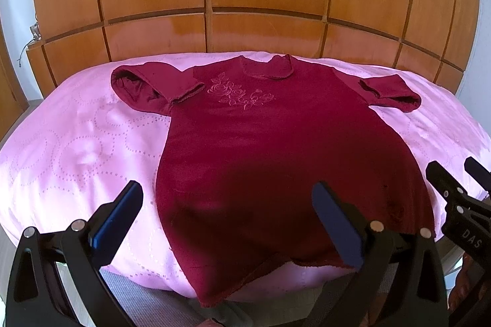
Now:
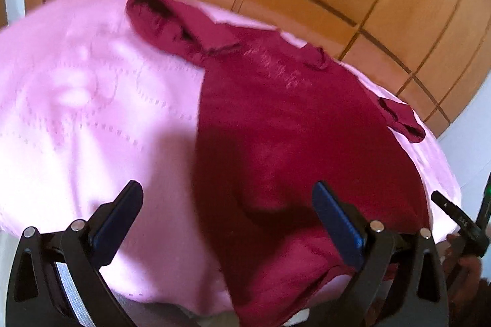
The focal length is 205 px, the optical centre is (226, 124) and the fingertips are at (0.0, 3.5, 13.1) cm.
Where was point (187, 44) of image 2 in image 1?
[158, 100]
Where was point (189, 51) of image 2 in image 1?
[160, 105]
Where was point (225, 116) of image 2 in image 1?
[183, 148]
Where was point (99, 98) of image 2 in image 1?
[103, 156]
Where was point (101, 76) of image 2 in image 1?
[103, 141]
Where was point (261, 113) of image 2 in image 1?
[213, 139]
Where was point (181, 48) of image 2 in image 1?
[154, 104]
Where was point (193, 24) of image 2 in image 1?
[157, 85]
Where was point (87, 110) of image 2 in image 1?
[96, 164]
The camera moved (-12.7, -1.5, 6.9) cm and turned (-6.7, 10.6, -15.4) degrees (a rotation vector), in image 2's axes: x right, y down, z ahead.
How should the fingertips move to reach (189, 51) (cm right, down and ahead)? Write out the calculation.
In image 1: (160, 105)
Lens distortion: small
Without the rotation = (160, 105) rotated by (6.7, -10.6, 15.4) degrees = (125, 54)
Shift in x = 125 - 189 = -64 px
Pixels from centre = 125 - 226 = -101 px
Depth = (focal length · move right - pixels from centre · move ahead) / shift = (205 · (-12.7) - (-101) · 6.9) / (-64) = (-2603.5 - (-696.9)) / (-64) = -1906.6 / (-64) = 29.8 cm
Right of the camera ≈ -5.7 cm
Down from the camera ≈ -11.2 cm
Offset = (right, down, depth) - fingertips = (-5.7, -11.2, 29.8) - (0.0, 3.5, 13.1) = (-5.7, -14.7, 16.7) cm
Would the fingertips close on that exact spot? no
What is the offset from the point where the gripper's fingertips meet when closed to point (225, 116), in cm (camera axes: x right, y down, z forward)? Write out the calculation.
In image 1: (183, 148)
Lens distortion: small
Without the rotation = (183, 148) rotated by (6.7, -10.6, 15.4) degrees = (140, 107)
Shift in x = 140 - 225 = -85 px
Pixels from centre = 140 - 226 = -86 px
Depth = (focal length · move right - pixels from centre · move ahead) / shift = (205 · (-12.7) - (-86) · 6.9) / (-85) = (-2603.5 - (-593.4)) / (-85) = -2010.1 / (-85) = 23.6 cm
Right of the camera = (x - centre x) · depth / focal length = (225 - 226) · 23.6 / 205 = -0.1 cm
Down from the camera = (y - centre y) · depth / focal length = (116 - 124) · 23.6 / 205 = -0.9 cm
Offset = (right, down, depth) - fingertips = (-0.1, -0.9, 23.6) - (0.0, 3.5, 13.1) = (-0.1, -4.4, 10.5) cm
Would the fingertips close on that exact spot? no
